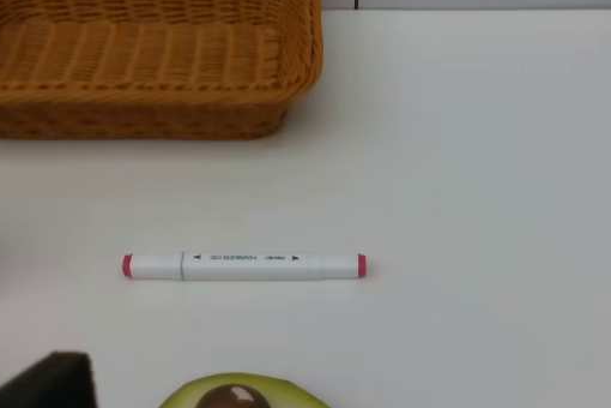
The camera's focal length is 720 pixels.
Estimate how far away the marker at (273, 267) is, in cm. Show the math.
Actual size ≈ 15.3 cm
Endpoints: (122, 266), (367, 268)
Size in pixels = sqrt((367 - 122)^2 + (268 - 266)^2) = 245 px
Distance = focal length * actual size / size in pixels = 720 * 15.3 / 245 = 45.0 cm
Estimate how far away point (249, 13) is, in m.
0.63
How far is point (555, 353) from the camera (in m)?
0.43
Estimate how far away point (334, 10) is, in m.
0.68
